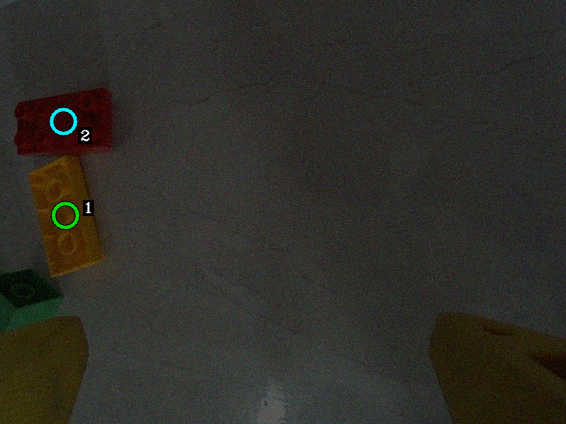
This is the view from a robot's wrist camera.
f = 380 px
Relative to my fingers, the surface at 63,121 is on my left.
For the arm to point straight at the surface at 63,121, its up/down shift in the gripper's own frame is 0.015 m up.
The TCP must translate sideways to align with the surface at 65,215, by 0.112 m to the left.
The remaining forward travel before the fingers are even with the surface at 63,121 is 0.137 m.
